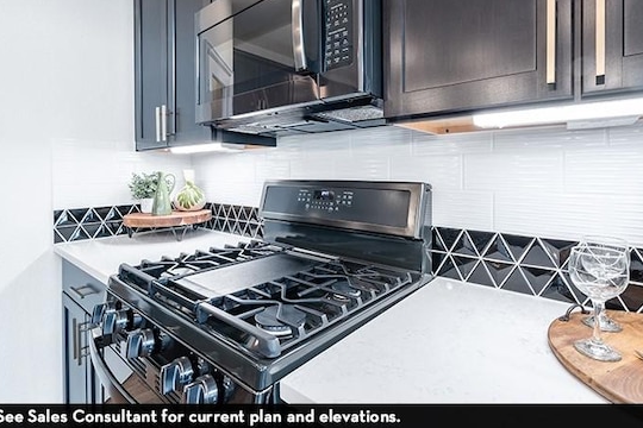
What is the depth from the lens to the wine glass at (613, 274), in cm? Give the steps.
Opposite edges: (604, 238), (604, 332)
Physical size parallel to the image plane ≈ 21.6 cm
Apparent size = 332 - 238 = 94 px
Focal length ≈ 350 px
Depth = focal length · physical size / apparent size = 350 · 21.6 / 94 = 80.4 cm
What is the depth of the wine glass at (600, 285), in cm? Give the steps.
Opposite edges: (598, 241), (598, 360)
Physical size parallel to the image plane ≈ 24.0 cm
Apparent size = 360 - 241 = 119 px
Depth = focal length · physical size / apparent size = 350 · 24.0 / 119 = 70.6 cm
